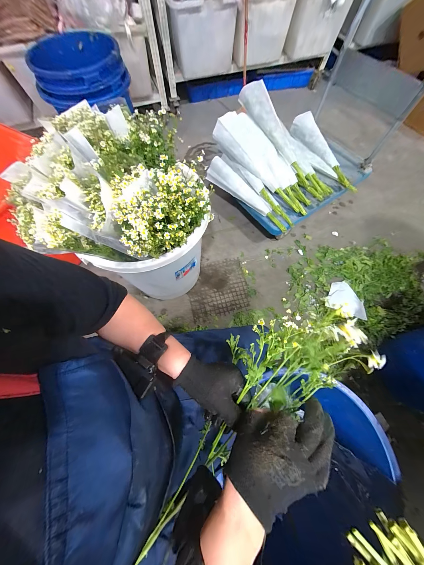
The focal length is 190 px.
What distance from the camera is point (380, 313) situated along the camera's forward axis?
3.656 ft

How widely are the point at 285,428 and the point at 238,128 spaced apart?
1444 millimetres

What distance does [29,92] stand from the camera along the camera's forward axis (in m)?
1.29

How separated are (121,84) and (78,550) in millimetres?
1631

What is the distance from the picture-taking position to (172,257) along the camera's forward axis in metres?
0.62

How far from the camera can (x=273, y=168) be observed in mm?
1174

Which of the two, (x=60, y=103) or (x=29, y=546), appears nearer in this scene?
(x=29, y=546)

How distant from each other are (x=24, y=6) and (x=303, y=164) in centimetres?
182.5

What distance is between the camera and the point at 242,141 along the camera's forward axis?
1.18 meters

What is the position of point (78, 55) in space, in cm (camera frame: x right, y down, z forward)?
(-79.6, -135.2, 113.7)

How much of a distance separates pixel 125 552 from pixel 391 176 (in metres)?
2.44

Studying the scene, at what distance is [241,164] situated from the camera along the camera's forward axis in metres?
1.15

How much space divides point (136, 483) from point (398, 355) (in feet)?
4.00

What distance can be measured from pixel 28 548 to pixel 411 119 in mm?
3062

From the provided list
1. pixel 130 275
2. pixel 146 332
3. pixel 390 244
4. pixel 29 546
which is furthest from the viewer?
pixel 390 244

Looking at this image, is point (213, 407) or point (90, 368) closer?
point (90, 368)

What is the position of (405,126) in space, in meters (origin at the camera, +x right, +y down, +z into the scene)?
(1.845, -1.486, 1.818)

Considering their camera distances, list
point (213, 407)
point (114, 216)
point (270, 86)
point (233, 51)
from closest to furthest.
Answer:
1. point (213, 407)
2. point (114, 216)
3. point (233, 51)
4. point (270, 86)

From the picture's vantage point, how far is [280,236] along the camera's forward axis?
1.31m

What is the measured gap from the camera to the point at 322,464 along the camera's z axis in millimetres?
227

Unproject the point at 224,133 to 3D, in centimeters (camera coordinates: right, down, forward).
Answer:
(7.0, -83.9, 106.9)

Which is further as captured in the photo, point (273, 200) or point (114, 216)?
point (273, 200)

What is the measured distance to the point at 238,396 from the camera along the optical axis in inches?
11.68
